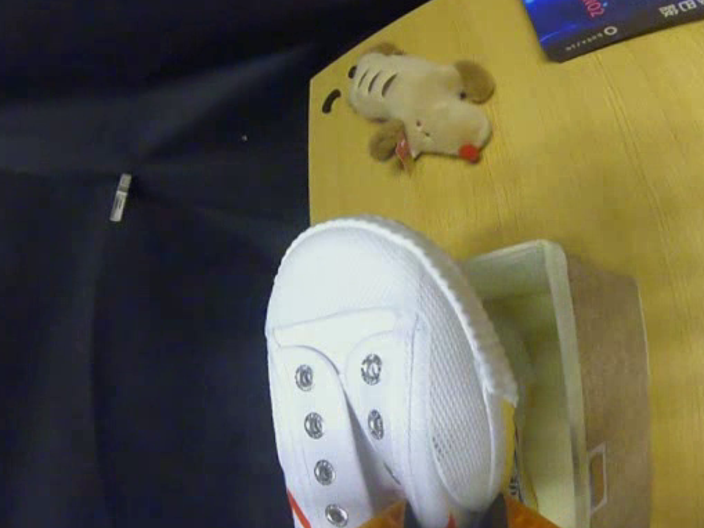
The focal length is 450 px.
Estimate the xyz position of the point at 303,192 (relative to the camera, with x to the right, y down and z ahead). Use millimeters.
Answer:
(-117, -190, 1043)

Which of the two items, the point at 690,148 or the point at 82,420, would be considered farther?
the point at 82,420

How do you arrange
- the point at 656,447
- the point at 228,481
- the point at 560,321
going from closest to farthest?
the point at 560,321 → the point at 656,447 → the point at 228,481

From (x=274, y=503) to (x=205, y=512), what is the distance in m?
0.153

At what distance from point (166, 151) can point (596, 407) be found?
977mm

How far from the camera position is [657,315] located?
295 millimetres

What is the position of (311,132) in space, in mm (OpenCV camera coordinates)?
(-74, -249, 721)

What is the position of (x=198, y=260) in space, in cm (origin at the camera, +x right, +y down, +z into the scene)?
(-31.9, -1.7, 90.4)

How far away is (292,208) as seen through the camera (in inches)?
40.21

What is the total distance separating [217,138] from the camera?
3.175ft

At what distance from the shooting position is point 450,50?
51.8 cm

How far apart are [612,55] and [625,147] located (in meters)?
0.123

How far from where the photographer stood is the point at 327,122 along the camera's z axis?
69.3cm

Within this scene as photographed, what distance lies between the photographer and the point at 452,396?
114 mm

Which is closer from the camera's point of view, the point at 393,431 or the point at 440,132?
the point at 393,431

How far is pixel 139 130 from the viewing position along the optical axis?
847mm

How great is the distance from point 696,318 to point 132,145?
3.328 ft

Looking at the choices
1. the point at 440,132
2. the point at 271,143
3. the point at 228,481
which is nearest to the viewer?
the point at 440,132

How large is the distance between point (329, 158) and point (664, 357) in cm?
54.0

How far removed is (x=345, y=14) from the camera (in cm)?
65.6

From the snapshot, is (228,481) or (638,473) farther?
(228,481)

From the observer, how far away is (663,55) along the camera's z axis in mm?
309

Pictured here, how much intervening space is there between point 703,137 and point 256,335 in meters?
0.848
